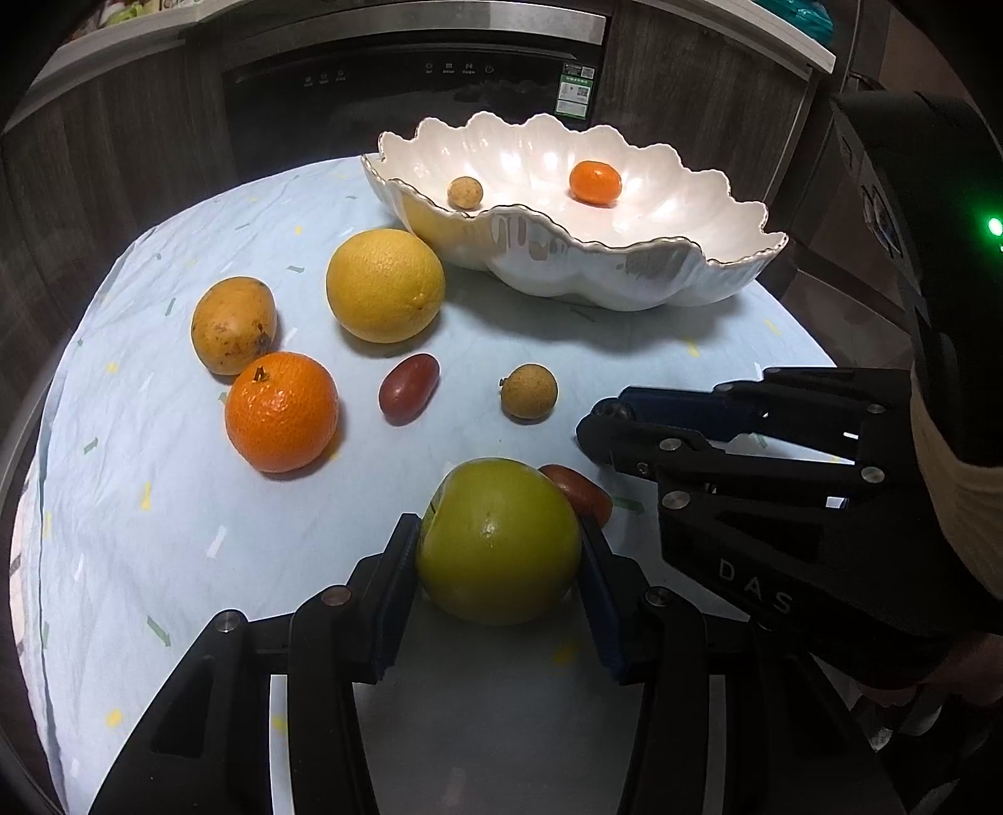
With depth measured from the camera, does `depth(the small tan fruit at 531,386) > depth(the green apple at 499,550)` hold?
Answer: yes
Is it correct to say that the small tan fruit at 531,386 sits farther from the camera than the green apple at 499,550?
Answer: yes
